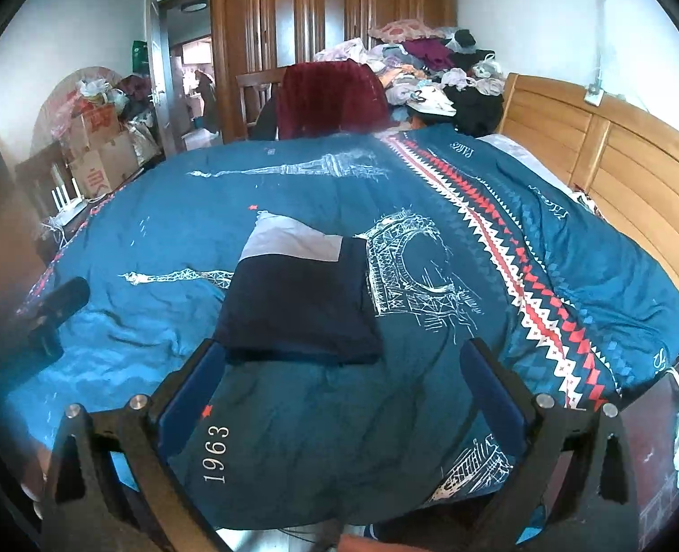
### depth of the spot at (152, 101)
155.4 centimeters or so.

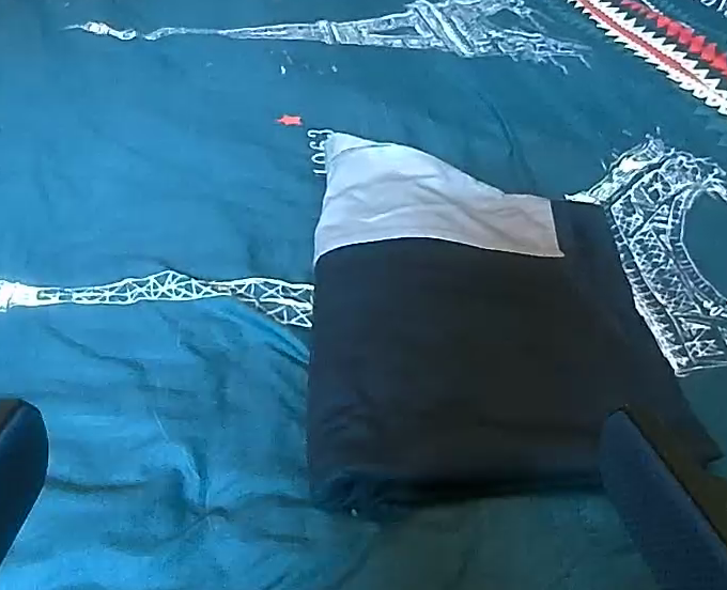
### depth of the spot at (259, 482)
38.6 centimeters or so.

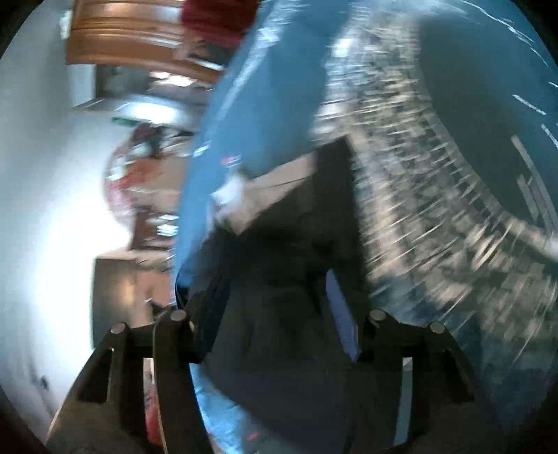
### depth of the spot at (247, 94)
37.7 centimeters or so.

